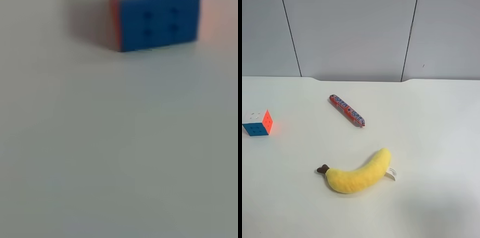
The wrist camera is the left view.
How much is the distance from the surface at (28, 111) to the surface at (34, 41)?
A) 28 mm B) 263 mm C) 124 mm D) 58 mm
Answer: D)
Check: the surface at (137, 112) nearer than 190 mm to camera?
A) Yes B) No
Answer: B)
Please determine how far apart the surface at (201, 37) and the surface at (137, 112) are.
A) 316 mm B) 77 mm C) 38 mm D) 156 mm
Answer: B)
